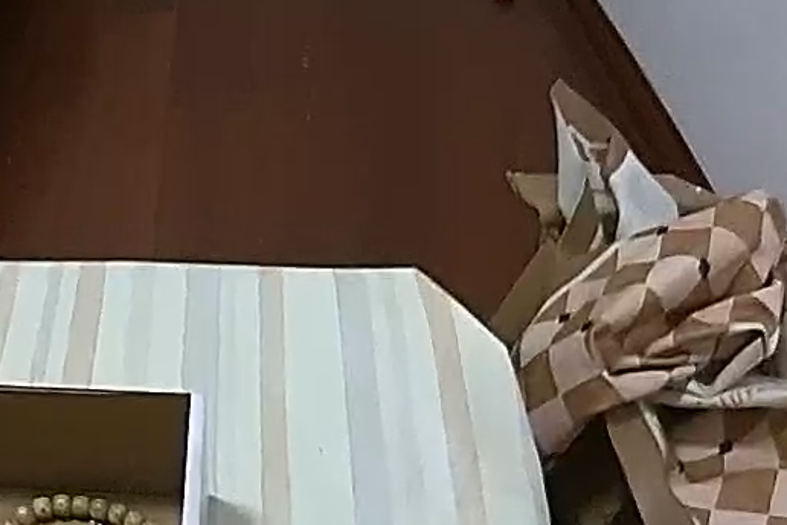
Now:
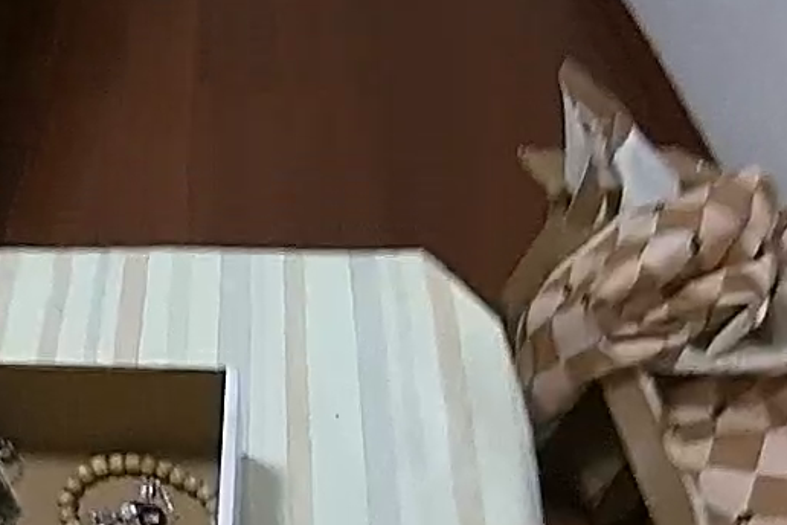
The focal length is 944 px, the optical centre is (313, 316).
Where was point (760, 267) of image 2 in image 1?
[770, 294]
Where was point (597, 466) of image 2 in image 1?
[595, 505]
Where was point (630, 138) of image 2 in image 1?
[627, 161]
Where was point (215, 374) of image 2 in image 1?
[179, 400]
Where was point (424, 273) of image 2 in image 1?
[419, 290]
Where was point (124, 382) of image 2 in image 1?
[73, 407]
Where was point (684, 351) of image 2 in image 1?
[690, 384]
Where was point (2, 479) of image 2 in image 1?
out of view
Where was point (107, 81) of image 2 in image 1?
[75, 100]
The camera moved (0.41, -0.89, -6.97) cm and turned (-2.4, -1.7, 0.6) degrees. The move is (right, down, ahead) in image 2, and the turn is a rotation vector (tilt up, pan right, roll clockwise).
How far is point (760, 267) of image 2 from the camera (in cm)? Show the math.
Same point in image 1: (770, 294)
Lens distortion: too large to triangulate
Depth ≈ 80.4 cm
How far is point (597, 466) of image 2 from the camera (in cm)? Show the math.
Same point in image 1: (595, 505)
Lens distortion: too large to triangulate
Depth ≈ 86.0 cm
